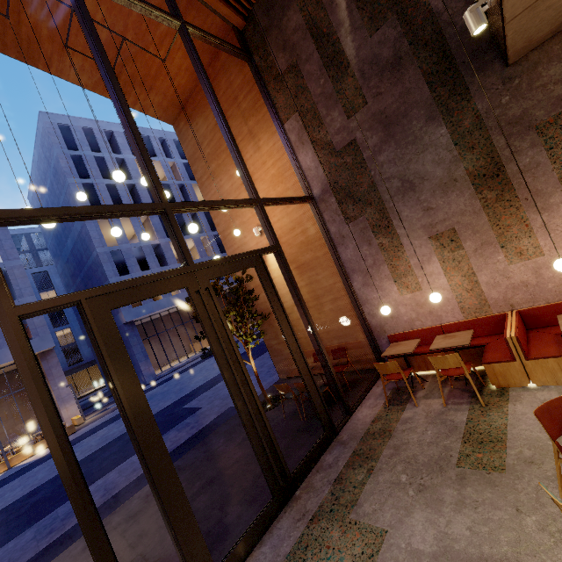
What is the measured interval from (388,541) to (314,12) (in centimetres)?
894

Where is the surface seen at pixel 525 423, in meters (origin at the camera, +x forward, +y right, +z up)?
(3.60, 3.13, -1.83)

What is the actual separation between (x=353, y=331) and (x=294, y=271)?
2.30 meters

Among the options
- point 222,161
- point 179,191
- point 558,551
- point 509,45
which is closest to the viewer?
point 558,551

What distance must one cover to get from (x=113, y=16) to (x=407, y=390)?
10667 mm

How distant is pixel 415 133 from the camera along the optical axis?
538 centimetres

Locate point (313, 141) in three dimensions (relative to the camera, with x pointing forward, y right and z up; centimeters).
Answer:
(672, 79, 333)

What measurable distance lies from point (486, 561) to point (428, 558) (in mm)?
468

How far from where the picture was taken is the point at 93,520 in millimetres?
2580

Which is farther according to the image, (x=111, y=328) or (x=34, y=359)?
(x=111, y=328)

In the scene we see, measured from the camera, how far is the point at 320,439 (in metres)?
4.79

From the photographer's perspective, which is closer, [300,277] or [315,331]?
[315,331]

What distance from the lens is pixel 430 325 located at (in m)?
6.07

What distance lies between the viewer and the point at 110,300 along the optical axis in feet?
10.7

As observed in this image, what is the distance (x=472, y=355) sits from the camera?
5246mm

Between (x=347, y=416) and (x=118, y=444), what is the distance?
10.7 metres

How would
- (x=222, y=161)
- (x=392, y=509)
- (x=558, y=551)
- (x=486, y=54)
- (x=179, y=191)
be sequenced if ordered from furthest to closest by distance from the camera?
(x=179, y=191) → (x=222, y=161) → (x=486, y=54) → (x=392, y=509) → (x=558, y=551)

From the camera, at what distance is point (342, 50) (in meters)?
5.83

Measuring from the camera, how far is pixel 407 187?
569 centimetres

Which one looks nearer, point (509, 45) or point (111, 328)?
point (111, 328)

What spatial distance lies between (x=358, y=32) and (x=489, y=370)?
6.67 meters

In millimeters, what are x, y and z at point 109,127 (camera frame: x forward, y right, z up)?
(30078, -18376, 16402)

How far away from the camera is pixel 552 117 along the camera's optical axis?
4.22 metres
